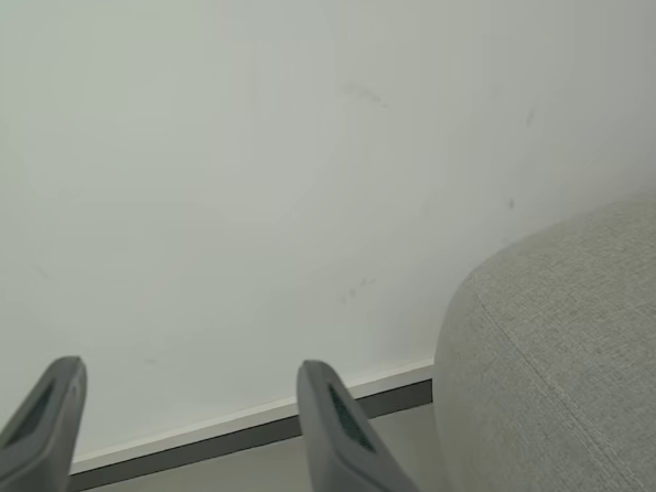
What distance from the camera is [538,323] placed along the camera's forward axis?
1.185 feet

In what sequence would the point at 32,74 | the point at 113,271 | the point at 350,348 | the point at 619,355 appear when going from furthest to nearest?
the point at 350,348, the point at 113,271, the point at 32,74, the point at 619,355

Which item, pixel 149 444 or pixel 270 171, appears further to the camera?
pixel 149 444

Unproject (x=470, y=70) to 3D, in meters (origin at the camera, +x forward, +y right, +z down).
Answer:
(0.620, 0.136, -0.173)

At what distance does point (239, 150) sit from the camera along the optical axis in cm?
60.9

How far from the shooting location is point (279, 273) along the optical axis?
673 mm

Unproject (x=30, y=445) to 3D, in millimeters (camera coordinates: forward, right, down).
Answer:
(71, -45, 30)

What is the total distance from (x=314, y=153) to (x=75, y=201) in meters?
0.279

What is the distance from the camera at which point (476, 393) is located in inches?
15.00

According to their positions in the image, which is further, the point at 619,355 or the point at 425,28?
the point at 425,28

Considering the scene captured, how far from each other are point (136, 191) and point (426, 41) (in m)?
0.337

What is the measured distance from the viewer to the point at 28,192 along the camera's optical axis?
0.582m

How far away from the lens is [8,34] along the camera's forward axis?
0.524 metres

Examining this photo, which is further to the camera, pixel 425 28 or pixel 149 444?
pixel 149 444

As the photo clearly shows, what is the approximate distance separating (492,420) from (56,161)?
50.7cm

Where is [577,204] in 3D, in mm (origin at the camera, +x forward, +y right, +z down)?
(696, 274, -42)

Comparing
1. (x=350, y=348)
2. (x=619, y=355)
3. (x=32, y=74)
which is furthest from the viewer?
(x=350, y=348)

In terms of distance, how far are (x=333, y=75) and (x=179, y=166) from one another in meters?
0.186

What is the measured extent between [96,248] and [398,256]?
36.8 centimetres

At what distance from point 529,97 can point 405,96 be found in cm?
12.8

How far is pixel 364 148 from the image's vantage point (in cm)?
63.2

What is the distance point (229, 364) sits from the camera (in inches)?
28.08

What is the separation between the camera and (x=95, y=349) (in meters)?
0.669
